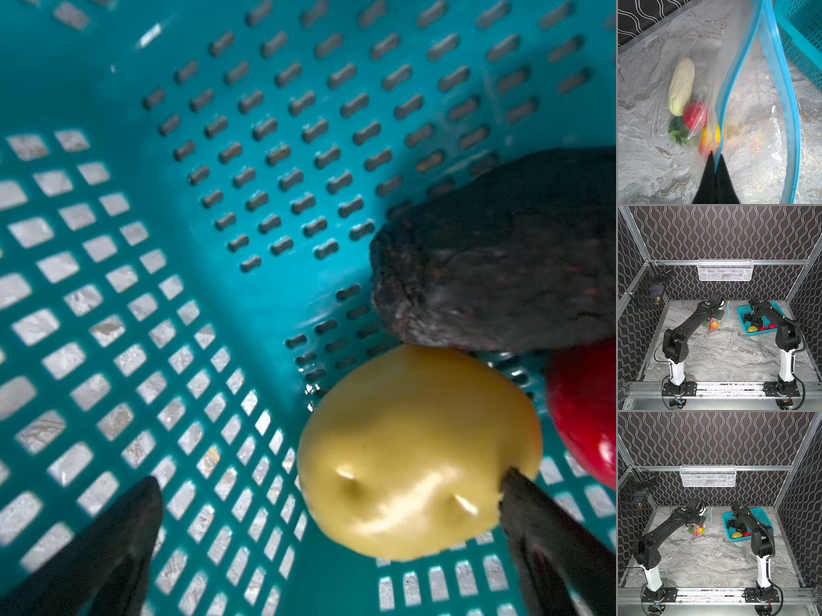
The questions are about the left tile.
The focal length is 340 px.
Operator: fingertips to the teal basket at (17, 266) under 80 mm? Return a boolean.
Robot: false
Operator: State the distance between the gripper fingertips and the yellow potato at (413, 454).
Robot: about 2.6 cm
